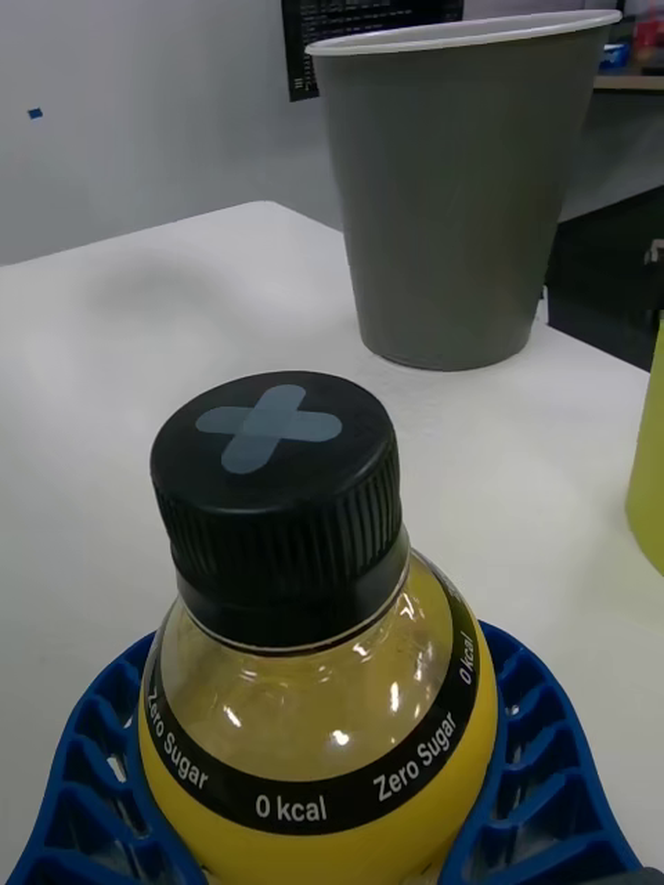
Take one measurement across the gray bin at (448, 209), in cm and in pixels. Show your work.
Actual span ~ 28.7 cm
Opposite edges: (460, 21), (502, 360)
Span in the image = sqrt((502 - 460)**2 + (360 - 21)**2) = 342 px
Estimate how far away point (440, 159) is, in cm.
34.6
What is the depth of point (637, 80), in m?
1.610
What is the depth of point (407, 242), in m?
0.395
